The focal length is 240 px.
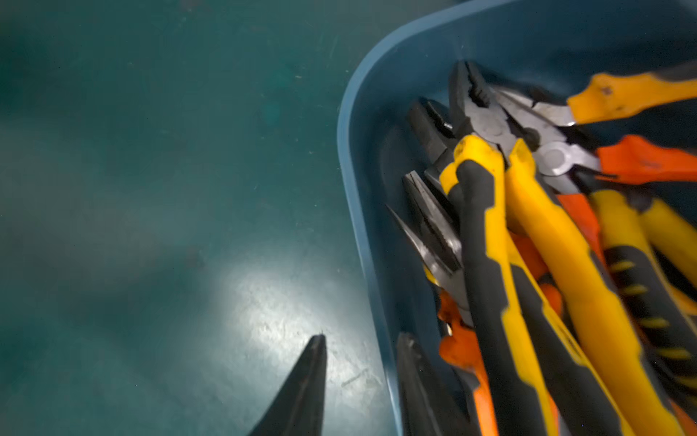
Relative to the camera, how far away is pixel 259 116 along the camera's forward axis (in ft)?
0.626

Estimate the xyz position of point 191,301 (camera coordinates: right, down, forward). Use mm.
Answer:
(-128, 65, 191)

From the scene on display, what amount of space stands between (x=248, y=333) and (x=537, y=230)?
0.194 m

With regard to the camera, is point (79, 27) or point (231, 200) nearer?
point (231, 200)

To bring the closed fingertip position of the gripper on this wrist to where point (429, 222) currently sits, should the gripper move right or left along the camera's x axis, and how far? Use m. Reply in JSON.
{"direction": "right", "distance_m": 0.033}

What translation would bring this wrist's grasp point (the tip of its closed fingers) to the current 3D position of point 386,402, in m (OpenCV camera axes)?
(0.017, 0.074, 0.079)

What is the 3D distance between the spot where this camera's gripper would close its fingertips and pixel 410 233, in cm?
6.0

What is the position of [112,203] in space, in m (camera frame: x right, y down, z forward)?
(-0.201, -0.007, 0.202)

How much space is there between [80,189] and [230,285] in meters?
0.155

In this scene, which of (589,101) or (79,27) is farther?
(79,27)

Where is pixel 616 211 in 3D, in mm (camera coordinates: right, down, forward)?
(107, -1, 100)

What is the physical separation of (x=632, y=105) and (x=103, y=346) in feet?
1.196

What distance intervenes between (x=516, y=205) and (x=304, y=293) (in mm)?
145

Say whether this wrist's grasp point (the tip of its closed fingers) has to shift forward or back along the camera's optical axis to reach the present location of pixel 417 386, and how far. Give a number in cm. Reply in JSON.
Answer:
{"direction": "back", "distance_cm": 2.7}

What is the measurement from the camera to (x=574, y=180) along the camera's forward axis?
109 mm

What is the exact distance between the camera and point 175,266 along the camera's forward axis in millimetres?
194

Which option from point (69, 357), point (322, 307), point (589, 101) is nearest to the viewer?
point (589, 101)

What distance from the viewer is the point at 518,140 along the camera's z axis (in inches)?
4.11

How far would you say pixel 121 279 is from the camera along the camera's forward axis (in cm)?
19.9

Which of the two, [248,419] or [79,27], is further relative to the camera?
[79,27]

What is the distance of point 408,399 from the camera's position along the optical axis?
76 mm

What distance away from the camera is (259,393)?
7.22 inches

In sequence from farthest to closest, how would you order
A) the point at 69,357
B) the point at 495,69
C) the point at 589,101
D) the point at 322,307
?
the point at 69,357 > the point at 322,307 > the point at 495,69 > the point at 589,101

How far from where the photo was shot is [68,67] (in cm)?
21.1

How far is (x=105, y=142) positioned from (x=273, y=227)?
0.532ft

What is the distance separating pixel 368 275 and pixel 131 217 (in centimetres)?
21.6

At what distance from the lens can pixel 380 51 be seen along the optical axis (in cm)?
10.2
